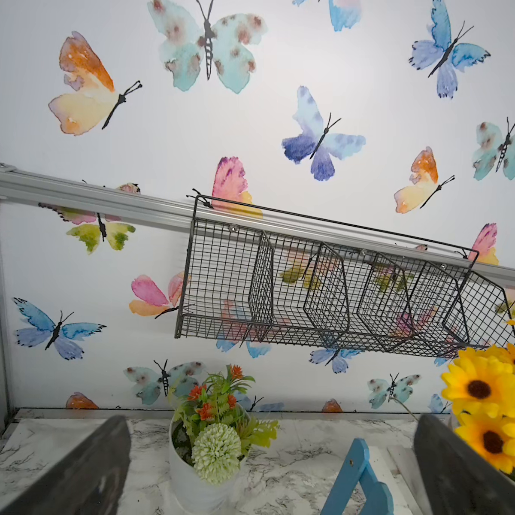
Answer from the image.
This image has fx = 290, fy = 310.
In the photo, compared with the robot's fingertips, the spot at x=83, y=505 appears lower.
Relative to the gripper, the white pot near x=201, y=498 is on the left.
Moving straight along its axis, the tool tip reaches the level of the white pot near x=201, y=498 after 6.5 in.
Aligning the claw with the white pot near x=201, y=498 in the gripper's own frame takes 3.7 in to the left and 15.0 in down.
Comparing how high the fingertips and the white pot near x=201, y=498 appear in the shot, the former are higher.
